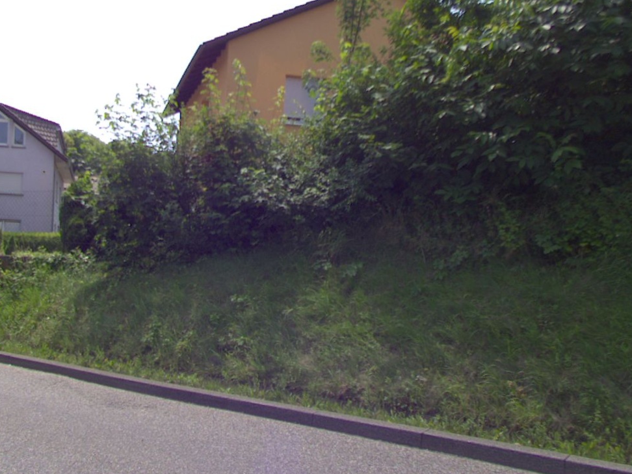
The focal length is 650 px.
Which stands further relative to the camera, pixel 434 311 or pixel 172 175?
pixel 172 175

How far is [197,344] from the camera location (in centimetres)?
823

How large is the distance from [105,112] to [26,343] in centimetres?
423

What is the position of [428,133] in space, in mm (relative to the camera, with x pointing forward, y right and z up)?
(9622, 1536, 1412)

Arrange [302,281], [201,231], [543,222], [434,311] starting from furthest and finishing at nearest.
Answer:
[201,231]
[302,281]
[543,222]
[434,311]

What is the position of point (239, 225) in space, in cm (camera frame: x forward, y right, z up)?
(1001, -119, 18)

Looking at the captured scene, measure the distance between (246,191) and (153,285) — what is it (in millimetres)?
2020

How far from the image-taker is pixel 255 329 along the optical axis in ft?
26.5

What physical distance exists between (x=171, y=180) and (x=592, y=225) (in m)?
6.42

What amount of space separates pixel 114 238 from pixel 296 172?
3.82 meters

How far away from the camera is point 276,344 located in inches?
303

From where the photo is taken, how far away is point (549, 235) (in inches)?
297

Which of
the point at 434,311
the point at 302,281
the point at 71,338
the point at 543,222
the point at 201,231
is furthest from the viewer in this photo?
the point at 201,231

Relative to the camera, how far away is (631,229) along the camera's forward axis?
722 centimetres

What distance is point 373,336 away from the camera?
7.25m

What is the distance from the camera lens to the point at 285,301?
327 inches

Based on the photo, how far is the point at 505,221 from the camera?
809 centimetres

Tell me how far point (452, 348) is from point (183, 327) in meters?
3.60

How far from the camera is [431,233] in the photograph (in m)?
8.40

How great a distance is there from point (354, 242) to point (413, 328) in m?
1.90

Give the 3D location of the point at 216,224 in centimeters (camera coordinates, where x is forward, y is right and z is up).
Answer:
(1049, -162, 20)

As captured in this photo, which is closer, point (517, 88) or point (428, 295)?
point (428, 295)

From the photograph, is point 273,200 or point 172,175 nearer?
point 273,200
